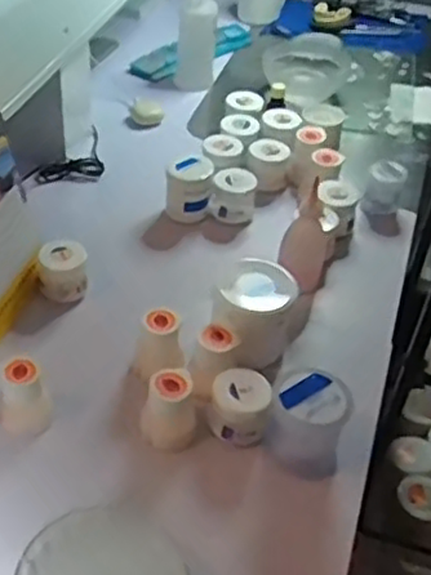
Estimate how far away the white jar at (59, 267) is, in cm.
80.0
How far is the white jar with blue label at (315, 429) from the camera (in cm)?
63.5
